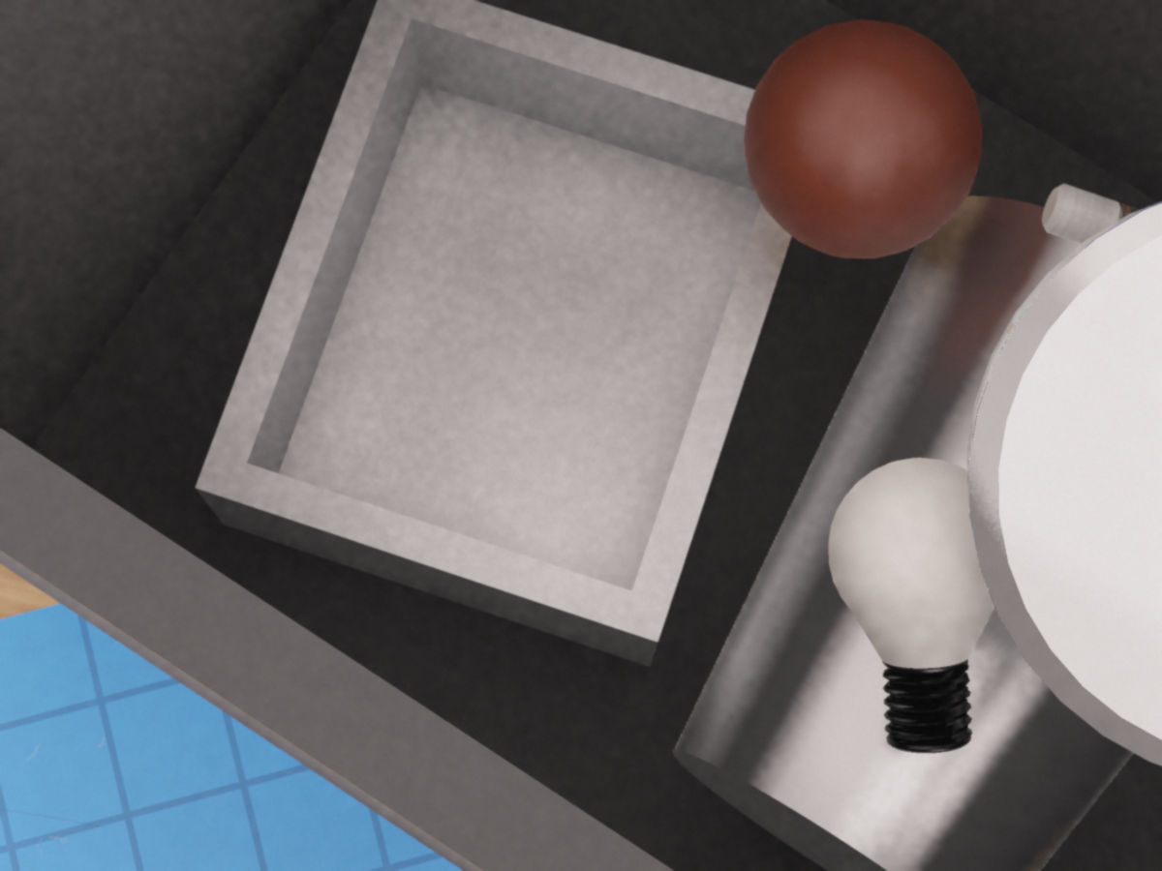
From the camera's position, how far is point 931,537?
14.80 inches

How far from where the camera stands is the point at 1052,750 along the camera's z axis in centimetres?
40.7

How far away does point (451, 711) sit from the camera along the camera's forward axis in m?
0.48

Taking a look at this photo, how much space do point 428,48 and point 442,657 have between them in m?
0.12

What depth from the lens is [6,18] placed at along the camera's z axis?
36.2 cm

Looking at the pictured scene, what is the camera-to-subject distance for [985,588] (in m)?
0.38

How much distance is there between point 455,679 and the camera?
1.577ft

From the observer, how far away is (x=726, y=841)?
475 millimetres

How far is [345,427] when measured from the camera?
0.49 metres

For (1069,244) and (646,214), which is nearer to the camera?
(1069,244)

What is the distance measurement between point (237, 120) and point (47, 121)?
0.09 m

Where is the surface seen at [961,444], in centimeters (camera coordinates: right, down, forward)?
(6.3, 0.2, 41.1)

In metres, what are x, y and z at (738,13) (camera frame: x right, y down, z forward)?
(0.032, -0.086, 0.509)

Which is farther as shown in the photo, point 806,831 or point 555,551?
point 555,551

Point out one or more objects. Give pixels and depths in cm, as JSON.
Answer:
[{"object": "bulb", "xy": [914, 594], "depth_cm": 37.7}, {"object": "ball", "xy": [863, 139], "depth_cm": 39.9}]

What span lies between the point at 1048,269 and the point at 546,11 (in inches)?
5.52

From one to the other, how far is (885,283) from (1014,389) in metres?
0.15
